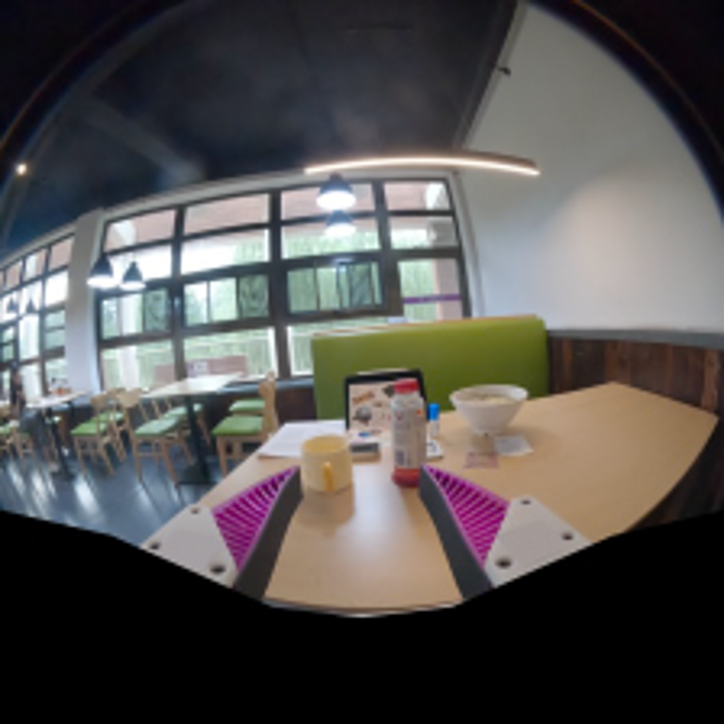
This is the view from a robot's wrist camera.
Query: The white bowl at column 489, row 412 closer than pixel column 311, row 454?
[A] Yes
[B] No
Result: B
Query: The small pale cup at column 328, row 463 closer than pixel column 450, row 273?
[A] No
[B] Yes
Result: B
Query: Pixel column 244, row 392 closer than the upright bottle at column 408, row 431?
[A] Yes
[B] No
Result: B
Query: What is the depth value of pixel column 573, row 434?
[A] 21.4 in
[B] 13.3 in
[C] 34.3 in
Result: A
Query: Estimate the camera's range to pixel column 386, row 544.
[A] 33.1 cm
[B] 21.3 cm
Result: A
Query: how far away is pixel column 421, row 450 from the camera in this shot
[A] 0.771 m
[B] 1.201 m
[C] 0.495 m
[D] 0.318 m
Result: C
